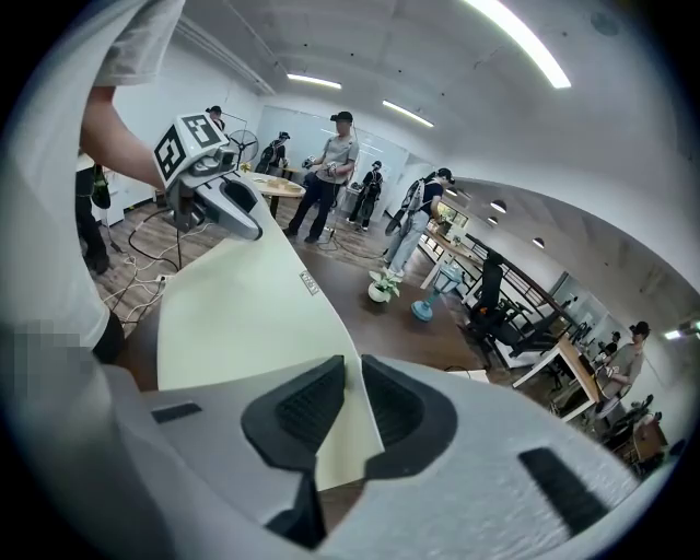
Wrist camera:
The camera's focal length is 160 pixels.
pixel (x=481, y=183) z distance from camera: 2.7 meters.
measured depth of pixel (x=310, y=226): 2.9 meters.
depth at pixel (x=400, y=164): 4.2 meters.
true distance pixel (x=500, y=273) to pixel (x=278, y=143): 4.9 meters.
camera distance pixel (x=451, y=247) minus pixel (x=500, y=273): 0.4 meters.
farther one between pixel (x=278, y=143) and pixel (x=368, y=139): Pixel (x=368, y=139).
pixel (x=400, y=164) distance from pixel (x=481, y=183): 2.3 meters.
